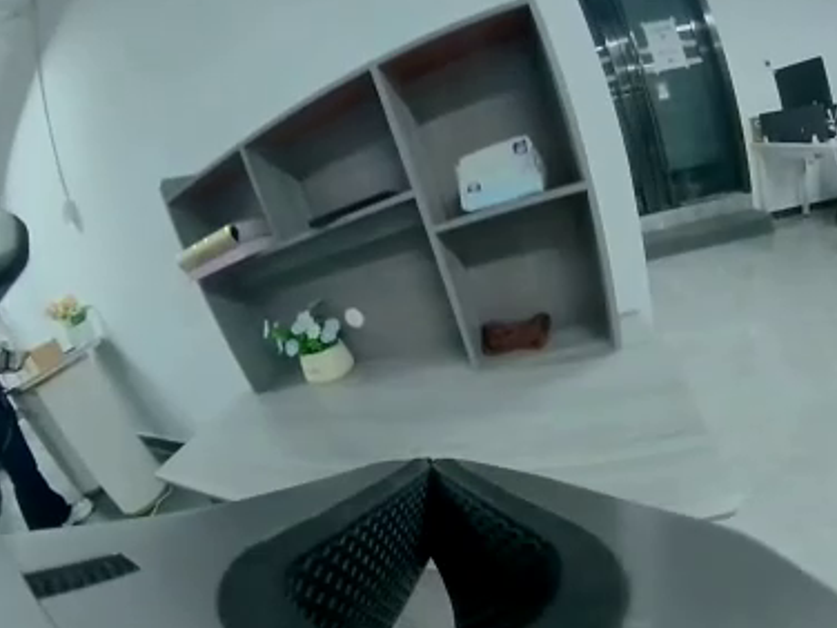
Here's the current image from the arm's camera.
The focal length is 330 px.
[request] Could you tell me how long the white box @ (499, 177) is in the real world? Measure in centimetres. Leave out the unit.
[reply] 14
